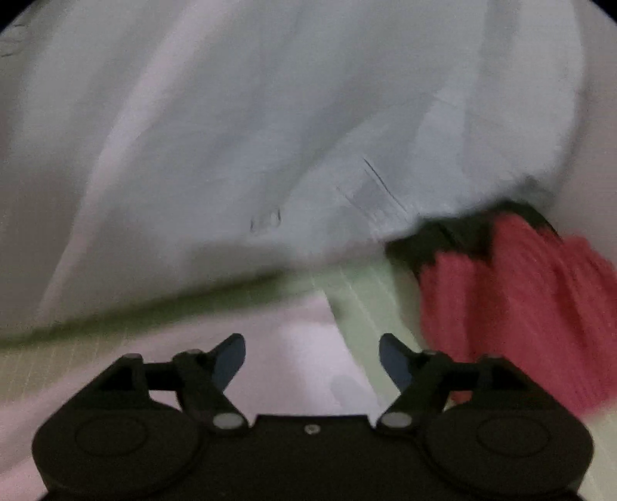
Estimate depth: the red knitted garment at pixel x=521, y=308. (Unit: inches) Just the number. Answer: 8.1
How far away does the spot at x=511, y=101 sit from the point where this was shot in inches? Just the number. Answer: 8.2
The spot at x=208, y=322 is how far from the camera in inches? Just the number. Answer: 12.0
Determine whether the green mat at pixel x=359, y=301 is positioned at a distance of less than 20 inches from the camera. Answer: yep
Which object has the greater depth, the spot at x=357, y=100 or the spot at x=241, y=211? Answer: spot at x=241, y=211
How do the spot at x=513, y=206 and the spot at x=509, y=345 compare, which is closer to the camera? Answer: spot at x=509, y=345
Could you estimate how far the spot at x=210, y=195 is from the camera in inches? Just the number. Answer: 8.3
